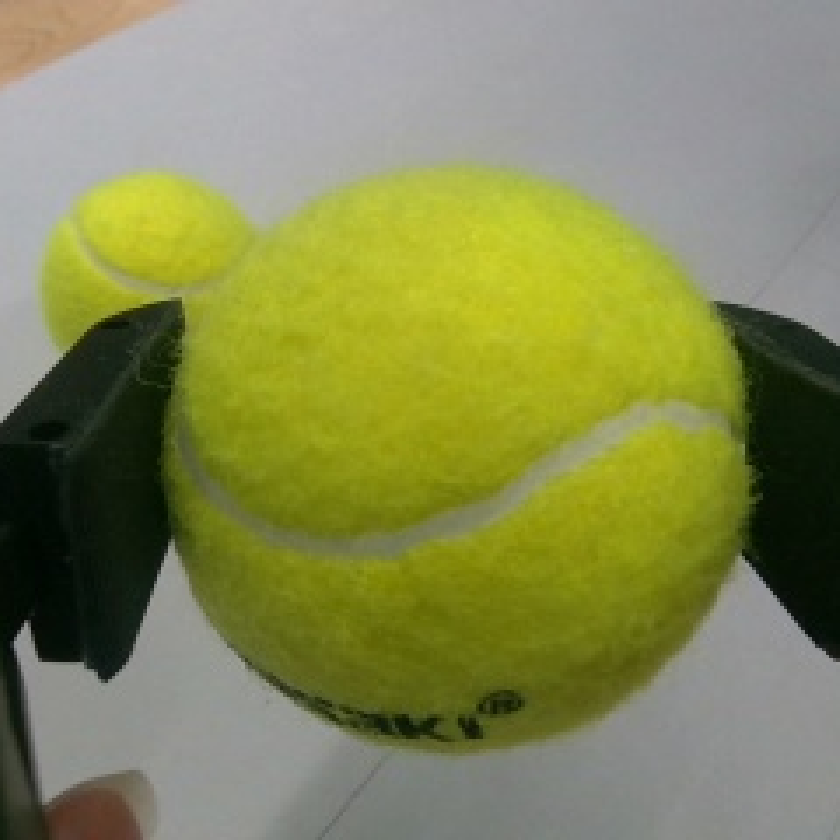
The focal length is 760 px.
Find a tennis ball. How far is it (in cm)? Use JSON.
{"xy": [456, 463], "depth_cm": 5.6}
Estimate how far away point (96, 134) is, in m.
0.307
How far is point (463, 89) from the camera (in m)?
0.340
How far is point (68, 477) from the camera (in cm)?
7.2
